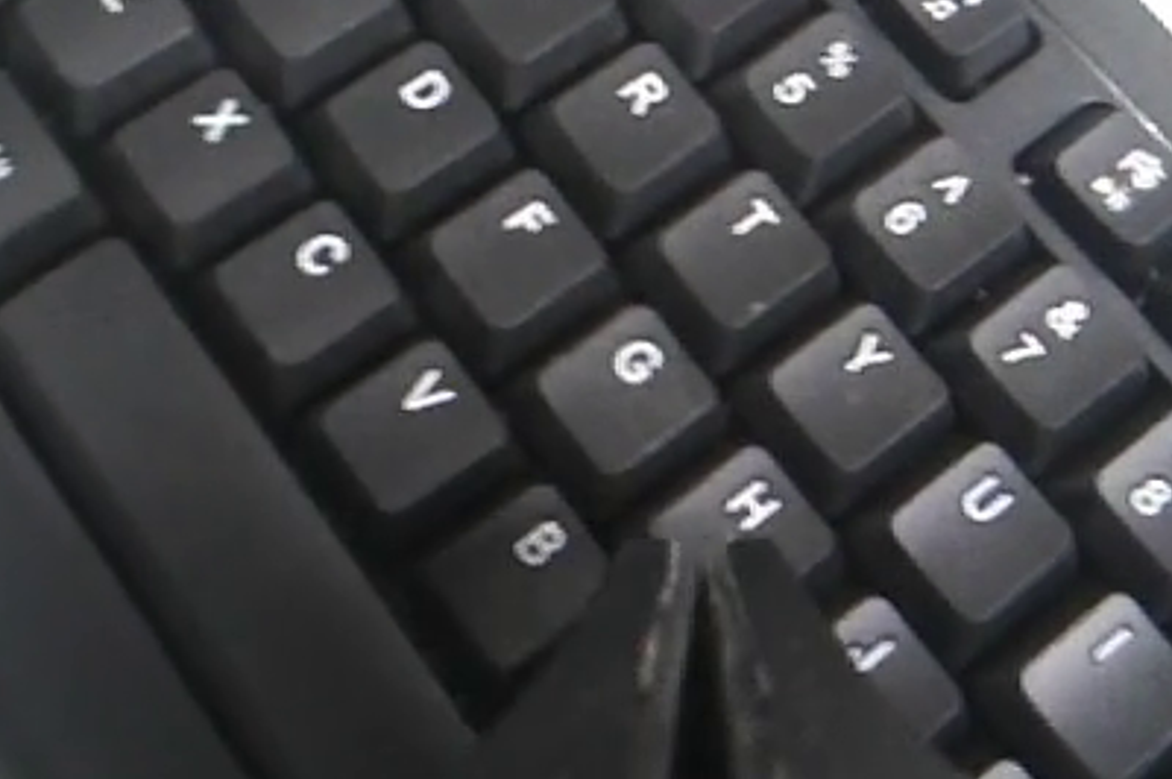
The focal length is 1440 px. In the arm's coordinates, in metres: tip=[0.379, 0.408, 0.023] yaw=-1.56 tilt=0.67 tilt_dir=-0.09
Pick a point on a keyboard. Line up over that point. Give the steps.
Keyboard: pixel (376, 142)
Spot straight below the gripper: (679, 727)
Error right in the image ≈ -0.031 m
Error up in the image ≈ 0.058 m
Image right, in the arm's axes = (cos(yaw), sin(yaw)) = (cos(-1.56), sin(-1.56)) = (0.011, -1.000)
Image up, in the arm's axes = (-sin(yaw), cos(yaw)) = (1.000, 0.011)
Move = error right · image right + error up · image up = -0.031 · (0.011, -1.000) + 0.058 · (1.000, 0.011) = (0.058, 0.032) m
Target = tip + move = (0.379, 0.408) + (0.058, 0.032) = (0.437, 0.440) m
Length of the move = √(0.058² + 0.032²) = 0.066 m
Lined up before the move (within 0.02 m)? 0.066 ≥ 0.02, so no
